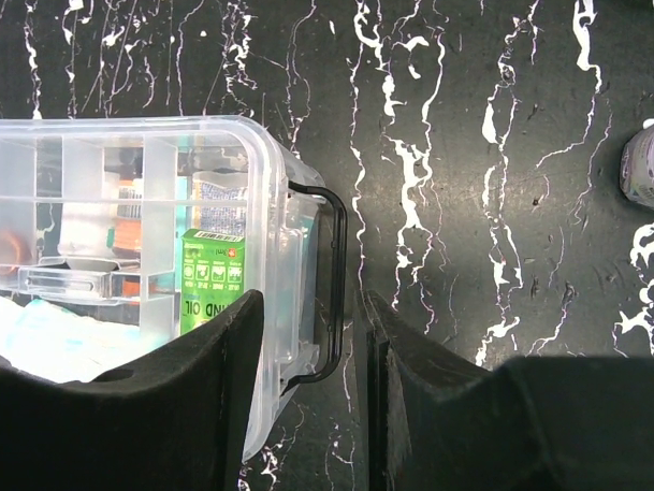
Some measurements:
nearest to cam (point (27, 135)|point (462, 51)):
Point (27, 135)
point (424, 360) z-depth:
8.2 centimeters
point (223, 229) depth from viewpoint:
19.6 centimeters
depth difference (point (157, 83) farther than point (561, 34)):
6.2 centimeters
